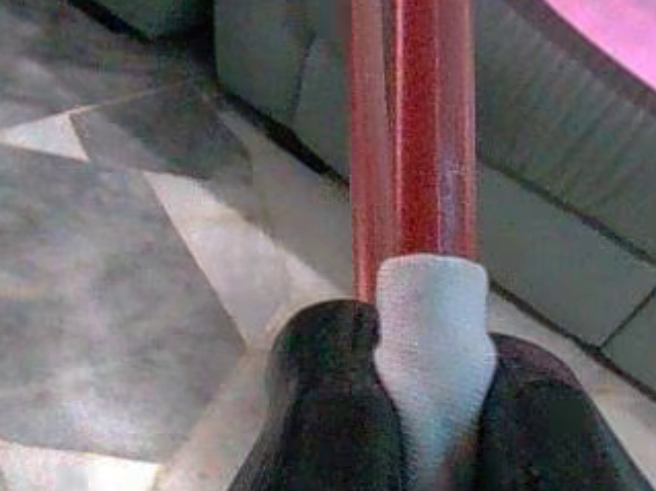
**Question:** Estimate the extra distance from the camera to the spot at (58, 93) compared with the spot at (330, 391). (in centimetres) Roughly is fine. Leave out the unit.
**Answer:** 113

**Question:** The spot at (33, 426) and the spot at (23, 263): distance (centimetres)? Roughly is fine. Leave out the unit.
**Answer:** 22

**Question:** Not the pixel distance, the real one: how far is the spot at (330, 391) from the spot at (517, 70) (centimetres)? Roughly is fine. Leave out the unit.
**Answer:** 89

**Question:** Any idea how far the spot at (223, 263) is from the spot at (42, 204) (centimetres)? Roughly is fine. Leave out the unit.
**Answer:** 23

